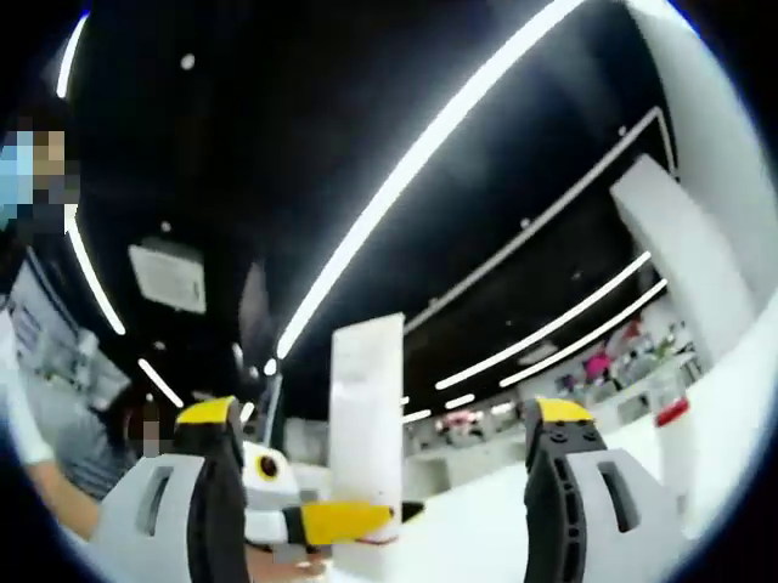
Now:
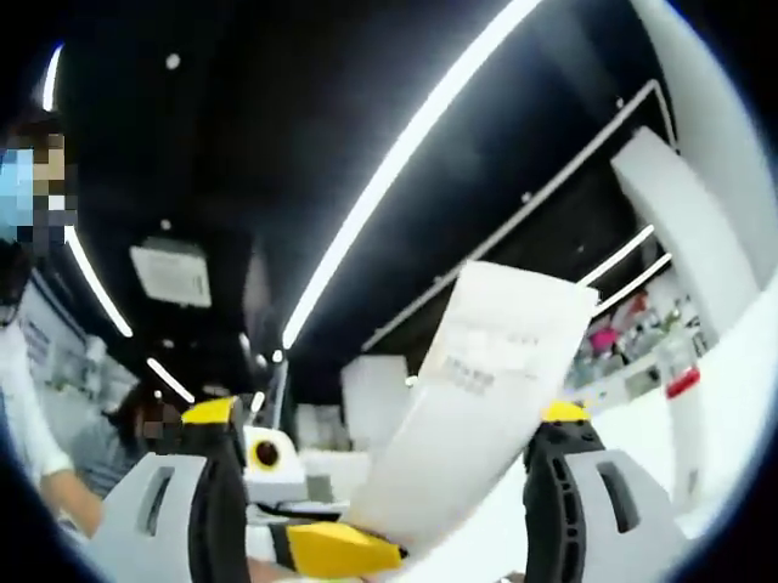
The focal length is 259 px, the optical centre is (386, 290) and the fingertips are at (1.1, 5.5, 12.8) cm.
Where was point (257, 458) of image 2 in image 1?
[260, 468]
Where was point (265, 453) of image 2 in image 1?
[268, 466]
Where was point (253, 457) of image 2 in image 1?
[256, 466]
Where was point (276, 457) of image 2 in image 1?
[275, 469]
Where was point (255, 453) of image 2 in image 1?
[259, 464]
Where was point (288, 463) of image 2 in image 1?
[285, 475]
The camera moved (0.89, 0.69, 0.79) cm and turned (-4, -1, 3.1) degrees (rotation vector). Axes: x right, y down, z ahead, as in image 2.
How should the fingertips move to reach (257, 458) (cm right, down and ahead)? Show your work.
In image 1: (260, 468)
Lens distortion: large, but it has little effect on this depth
Corrected for the turn = (260, 468) rotated by (4, 1, -3.1) degrees = (280, 447)
Disparity in x = 280 - 257 = 23 px
Pixels from centre = 280 - 386 = -106 px
Depth = (focal length × move right - pixels from centre × move ahead) / disparity = (259 × 0.89 - (-106) × 0.79) / 23 = (230.51 - (-83.74)) / 23 = 314.25 / 23 = 13.7 cm
Right of the camera ≈ -9.2 cm
Down from the camera ≈ 11.9 cm
From the fingertips = (right, down, depth) - fingertips = (-9.2, 11.9, 13.7) - (1.1, 5.5, 12.8) = (-10.3, 6.4, 0.9) cm
Between the fingers? no
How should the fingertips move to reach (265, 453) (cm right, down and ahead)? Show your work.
In image 1: (268, 466)
Lens distortion: large, but it has little effect on this depth
Corrected for the turn = (268, 466) rotated by (4, 1, -3.1) degrees = (287, 445)
Disparity in x = 287 - 265 = 22 px
Pixels from centre = 287 - 386 = -99 px
Depth = (focal length × move right - pixels from centre × move ahead) / disparity = (259 × 0.89 - (-99) × 0.79) / 22 = (230.51 - (-78.21)) / 22 = 308.72 / 22 = 14.0 cm
Right of the camera ≈ -8.5 cm
Down from the camera ≈ 11.5 cm
From the fingertips = (right, down, depth) - fingertips = (-8.5, 11.5, 14.0) - (1.1, 5.5, 12.8) = (-9.6, 6.0, 1.2) cm
Between the fingers? no
